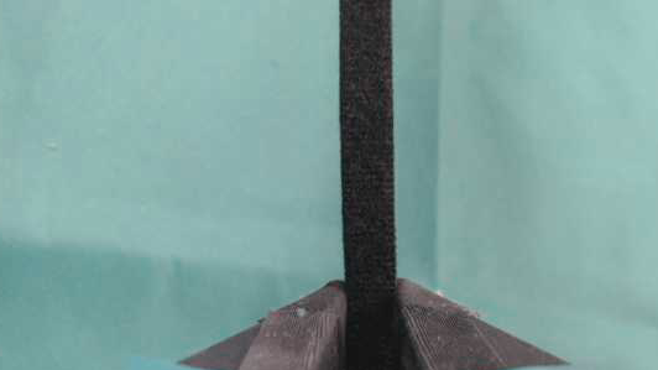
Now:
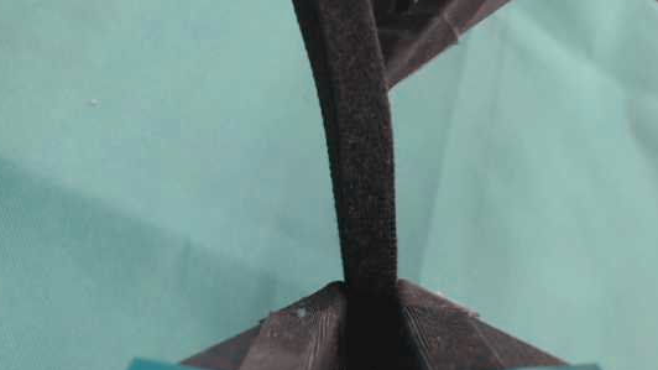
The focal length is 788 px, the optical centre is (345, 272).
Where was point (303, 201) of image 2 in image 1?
[254, 193]
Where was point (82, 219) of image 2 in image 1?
[26, 295]
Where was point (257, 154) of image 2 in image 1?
[193, 159]
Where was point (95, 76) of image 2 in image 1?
[6, 138]
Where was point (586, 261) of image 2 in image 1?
[594, 147]
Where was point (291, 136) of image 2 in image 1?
[226, 127]
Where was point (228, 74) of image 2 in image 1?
[144, 84]
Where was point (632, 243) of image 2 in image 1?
[647, 106]
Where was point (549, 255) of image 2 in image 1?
[547, 155]
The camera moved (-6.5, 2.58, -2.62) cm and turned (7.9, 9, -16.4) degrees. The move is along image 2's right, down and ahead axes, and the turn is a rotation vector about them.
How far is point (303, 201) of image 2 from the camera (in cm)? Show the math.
In image 1: (254, 193)
Lens distortion: small
Corrected for the turn = (254, 193) rotated by (-7.9, -9, 16.4) degrees = (139, 259)
Disparity in x = 139 − 303 = -164 px
Pixels from centre = 139 − 345 = -206 px
Depth = (focal length × move right − pixels from centre × move ahead) / disparity = (788 × (-6.5) − (-206) × (-2.62)) / (-164) = (-5122 − 539.72) / (-164) = -5661.72 / (-164) = 34.5 cm
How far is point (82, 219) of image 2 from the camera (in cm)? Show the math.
In image 1: (26, 295)
Lens distortion: small
Corrected for the turn = (26, 295) rotated by (-7.9, -9, 16.4) degrees = (-139, 291)
Disparity in x = -139 − 82 = -221 px
Pixels from centre = -139 − 345 = -484 px
Depth = (focal length × move right − pixels from centre × move ahead) / disparity = (788 × (-6.5) − (-484) × (-2.62)) / (-221) = (-5122 − 1268.08) / (-221) = -6390.08 / (-221) = 28.9 cm
